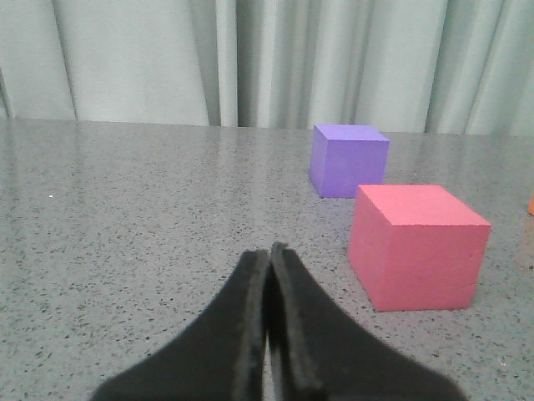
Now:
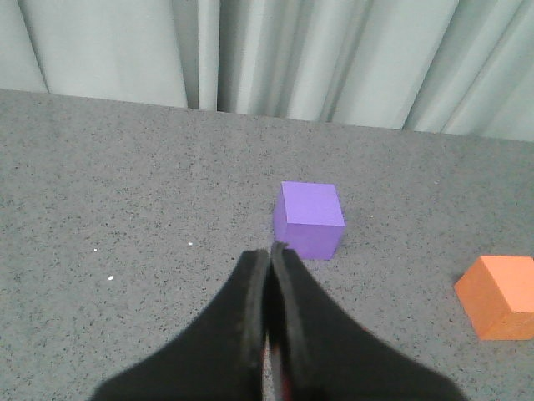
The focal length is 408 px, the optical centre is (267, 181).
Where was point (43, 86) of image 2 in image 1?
[73, 114]
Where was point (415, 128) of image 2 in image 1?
[437, 133]
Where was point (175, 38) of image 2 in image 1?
[197, 56]
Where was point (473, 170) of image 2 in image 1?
[508, 151]
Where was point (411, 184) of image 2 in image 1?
[448, 158]
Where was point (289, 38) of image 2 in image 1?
[300, 53]
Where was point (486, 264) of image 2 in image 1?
out of view
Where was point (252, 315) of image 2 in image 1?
on the gripper
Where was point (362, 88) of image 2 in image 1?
[376, 96]
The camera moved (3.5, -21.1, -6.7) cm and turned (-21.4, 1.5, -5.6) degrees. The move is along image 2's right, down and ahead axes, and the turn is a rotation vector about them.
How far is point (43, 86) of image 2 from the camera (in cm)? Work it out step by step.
In image 1: (73, 114)
Lens distortion: small
Without the rotation = (73, 114) rotated by (21.4, -1.5, 5.6) degrees = (44, -88)
Disparity in y = -88 − 86 = -174 px
Pixels from centre = -88 − 181 = -269 px
Depth = (focal length × move down − pixels from centre × move ahead) / disparity = (408 × (-21.1) − (-269) × (-6.7)) / (-174) = (-8608.8 − 1802.3) / (-174) = -10411.1 / (-174) = 59.8 cm
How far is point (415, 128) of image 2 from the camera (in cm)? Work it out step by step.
In image 1: (437, 133)
Lens distortion: small
Without the rotation = (437, 133) rotated by (21.4, -1.5, 5.6) degrees = (456, -16)
Disparity in y = -16 − 128 = -144 px
Pixels from centre = -16 − 181 = -197 px
Depth = (focal length × move down − pixels from centre × move ahead) / disparity = (408 × (-21.1) − (-197) × (-6.7)) / (-144) = (-8608.8 − 1319.9) / (-144) = -9928.7 / (-144) = 68.9 cm
